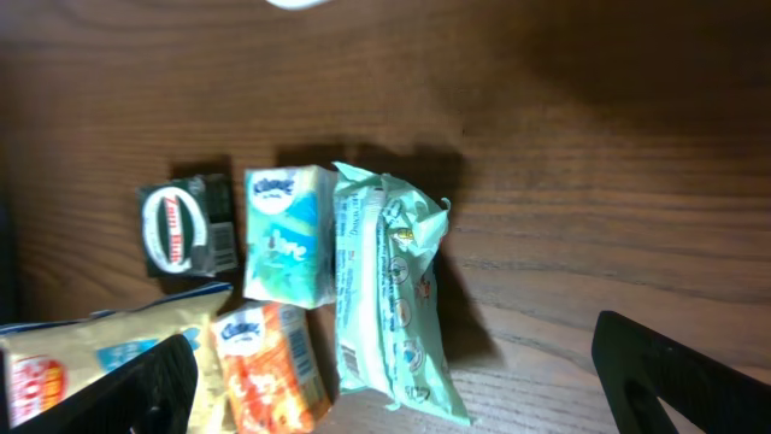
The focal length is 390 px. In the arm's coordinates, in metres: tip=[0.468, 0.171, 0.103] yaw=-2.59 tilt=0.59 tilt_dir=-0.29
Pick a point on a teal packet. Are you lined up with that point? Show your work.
Teal packet: pixel (392, 223)
Going straight down, the gripper lands at: (474, 284)
Gap right in the image ≈ -0.028 m
Gap up in the image ≈ 0.031 m
Image right, in the arm's axes = (cos(yaw), sin(yaw)) = (cos(-2.59), sin(-2.59)) = (-0.852, -0.524)
Image up, in the arm's axes = (-sin(yaw), cos(yaw)) = (0.524, -0.852)
Move = gap right * image right + gap up * image up = -0.028 * (-0.852, -0.524) + 0.031 * (0.524, -0.852) = (0.040, -0.012) m
Goal = tip + move = (0.468, 0.171) + (0.040, -0.012) = (0.508, 0.159) m
Distance to move = sqrt(0.040^2 + (-0.012)^2) = 0.042 m
Lined up (within 0.02 m)? 0.042 >= 0.02, so no
